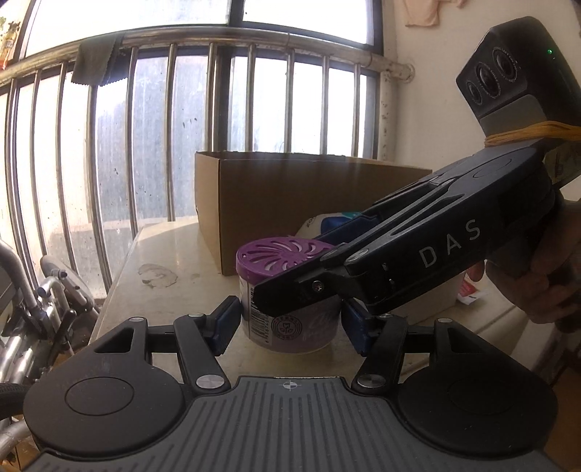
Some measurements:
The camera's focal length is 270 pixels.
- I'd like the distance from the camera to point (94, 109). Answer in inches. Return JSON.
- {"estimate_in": 21.2}
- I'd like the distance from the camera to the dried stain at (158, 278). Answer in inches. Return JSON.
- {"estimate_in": 9.5}
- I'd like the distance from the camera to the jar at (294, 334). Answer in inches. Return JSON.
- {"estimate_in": 4.9}
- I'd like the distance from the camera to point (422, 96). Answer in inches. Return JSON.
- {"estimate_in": 30.5}
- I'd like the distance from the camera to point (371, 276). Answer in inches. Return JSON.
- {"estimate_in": 3.1}
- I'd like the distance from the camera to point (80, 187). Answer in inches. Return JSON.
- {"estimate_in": 24.2}
